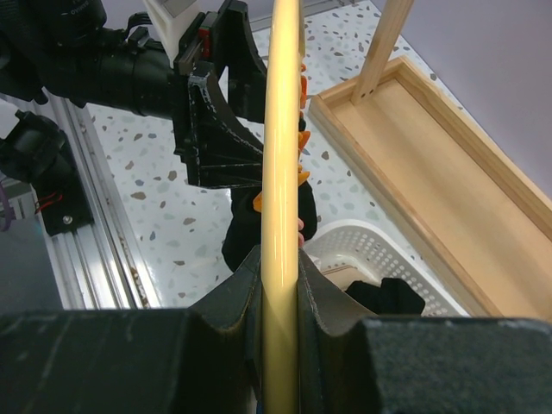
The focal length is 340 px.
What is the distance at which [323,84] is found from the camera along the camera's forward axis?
712 mm

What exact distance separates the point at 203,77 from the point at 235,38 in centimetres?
9.6

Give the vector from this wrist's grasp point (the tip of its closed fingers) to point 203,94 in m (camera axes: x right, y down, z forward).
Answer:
(-0.047, -0.090, 0.056)

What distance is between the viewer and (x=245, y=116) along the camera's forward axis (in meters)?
0.327

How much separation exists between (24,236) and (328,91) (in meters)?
0.574

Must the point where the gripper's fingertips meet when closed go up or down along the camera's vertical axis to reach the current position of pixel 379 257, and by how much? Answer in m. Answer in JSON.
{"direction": "down", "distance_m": 0.051}

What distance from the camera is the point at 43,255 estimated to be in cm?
52.7

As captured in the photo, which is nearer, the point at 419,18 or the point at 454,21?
the point at 454,21

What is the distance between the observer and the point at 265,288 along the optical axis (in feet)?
0.331

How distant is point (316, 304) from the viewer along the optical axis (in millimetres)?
85

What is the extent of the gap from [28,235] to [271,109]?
588mm

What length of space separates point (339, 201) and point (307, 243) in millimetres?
154

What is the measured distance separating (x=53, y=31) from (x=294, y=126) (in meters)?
0.205

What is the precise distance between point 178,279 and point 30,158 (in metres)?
0.265

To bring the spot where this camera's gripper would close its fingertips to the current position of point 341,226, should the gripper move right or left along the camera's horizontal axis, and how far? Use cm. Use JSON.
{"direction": "right", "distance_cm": 8.7}

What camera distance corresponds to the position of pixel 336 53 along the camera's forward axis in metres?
0.751

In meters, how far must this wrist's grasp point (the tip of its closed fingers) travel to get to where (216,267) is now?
0.413

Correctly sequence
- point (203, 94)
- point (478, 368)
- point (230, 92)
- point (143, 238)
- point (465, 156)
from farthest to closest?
point (465, 156) > point (143, 238) > point (230, 92) > point (203, 94) > point (478, 368)

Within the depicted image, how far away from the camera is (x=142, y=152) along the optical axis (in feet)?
2.026

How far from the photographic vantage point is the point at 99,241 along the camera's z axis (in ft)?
1.784

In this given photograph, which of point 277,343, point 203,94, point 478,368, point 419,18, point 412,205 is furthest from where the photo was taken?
point 419,18

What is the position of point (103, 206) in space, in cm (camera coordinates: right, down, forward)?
(-30.3, -1.0, 56.8)

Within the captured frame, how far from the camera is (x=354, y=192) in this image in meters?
0.615

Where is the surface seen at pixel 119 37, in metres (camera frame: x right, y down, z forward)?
(-0.118, -0.126, 0.242)

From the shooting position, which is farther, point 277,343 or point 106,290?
point 106,290

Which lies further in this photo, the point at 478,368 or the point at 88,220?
the point at 88,220

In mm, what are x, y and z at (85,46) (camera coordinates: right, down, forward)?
(-137, -116, 233)
